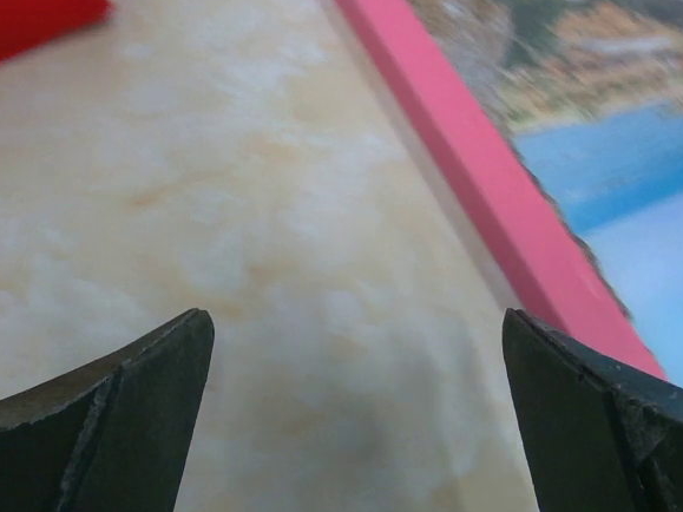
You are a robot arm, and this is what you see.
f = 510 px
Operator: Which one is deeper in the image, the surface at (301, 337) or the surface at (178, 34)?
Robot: the surface at (178, 34)
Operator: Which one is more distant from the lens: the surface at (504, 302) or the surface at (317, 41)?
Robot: the surface at (317, 41)
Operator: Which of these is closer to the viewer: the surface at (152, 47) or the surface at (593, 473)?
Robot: the surface at (593, 473)
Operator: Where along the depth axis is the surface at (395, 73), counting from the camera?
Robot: 0.226 m
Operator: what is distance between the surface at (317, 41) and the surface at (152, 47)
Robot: 0.080 m
